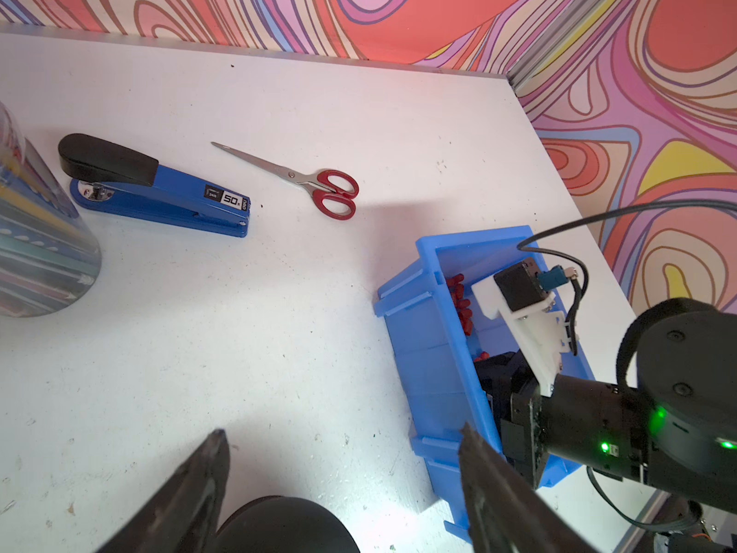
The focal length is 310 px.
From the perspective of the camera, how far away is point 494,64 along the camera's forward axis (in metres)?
0.69

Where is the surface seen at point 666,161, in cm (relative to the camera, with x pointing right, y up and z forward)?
(52.2, 19.1, 59.5)

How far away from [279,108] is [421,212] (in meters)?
0.23

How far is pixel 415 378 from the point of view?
0.33 meters

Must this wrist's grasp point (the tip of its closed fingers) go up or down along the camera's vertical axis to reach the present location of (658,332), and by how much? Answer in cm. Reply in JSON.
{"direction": "up", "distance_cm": 2.0}

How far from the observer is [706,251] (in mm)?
580

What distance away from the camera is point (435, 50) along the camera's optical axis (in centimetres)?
58.7

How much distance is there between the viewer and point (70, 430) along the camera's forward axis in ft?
0.69

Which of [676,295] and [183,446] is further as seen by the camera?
[676,295]

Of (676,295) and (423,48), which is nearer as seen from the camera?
(423,48)

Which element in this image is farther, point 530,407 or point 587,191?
point 587,191

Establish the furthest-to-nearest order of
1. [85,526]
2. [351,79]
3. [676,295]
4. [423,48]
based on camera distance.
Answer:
[676,295] → [423,48] → [351,79] → [85,526]

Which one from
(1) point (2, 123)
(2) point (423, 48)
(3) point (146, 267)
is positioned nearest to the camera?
(1) point (2, 123)

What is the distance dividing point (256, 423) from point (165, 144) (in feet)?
0.94

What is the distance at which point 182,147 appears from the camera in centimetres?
32.0

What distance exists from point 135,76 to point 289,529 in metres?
0.43

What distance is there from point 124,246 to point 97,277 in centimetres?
3.3

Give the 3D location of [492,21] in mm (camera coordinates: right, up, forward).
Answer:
(224, 439, 585)

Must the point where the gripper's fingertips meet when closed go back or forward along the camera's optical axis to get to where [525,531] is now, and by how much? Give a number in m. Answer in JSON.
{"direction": "back", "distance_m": 0.031}

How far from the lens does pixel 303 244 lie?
0.35 meters

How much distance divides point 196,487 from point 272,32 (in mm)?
519

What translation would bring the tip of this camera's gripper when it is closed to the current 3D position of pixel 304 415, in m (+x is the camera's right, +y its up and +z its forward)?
(-0.053, -0.074, 0.194)

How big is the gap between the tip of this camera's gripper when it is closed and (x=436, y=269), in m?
0.20

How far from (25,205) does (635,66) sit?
0.86m

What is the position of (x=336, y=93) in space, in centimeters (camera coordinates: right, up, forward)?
(-4.9, 25.7, 45.6)

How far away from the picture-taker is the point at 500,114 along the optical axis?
64.6cm

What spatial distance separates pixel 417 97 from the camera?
1.778 ft
